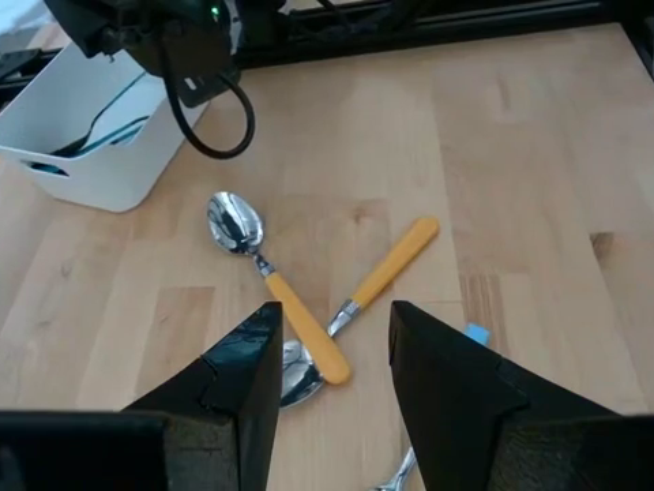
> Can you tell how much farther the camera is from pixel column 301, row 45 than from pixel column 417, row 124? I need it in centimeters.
That's about 6.6 centimetres.
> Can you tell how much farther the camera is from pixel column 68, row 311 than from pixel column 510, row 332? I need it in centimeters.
That's about 5.4 centimetres.
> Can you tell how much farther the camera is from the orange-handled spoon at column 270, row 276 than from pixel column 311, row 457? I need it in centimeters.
That's about 6.4 centimetres.
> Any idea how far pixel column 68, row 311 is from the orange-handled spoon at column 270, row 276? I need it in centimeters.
About 17.8 centimetres apart.
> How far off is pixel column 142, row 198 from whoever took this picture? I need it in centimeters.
40.7 centimetres or so.
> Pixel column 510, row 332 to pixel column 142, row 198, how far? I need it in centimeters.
Around 33.1 centimetres, point to point.
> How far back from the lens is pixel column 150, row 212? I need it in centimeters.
It's roughly 40.3 centimetres from the lens.
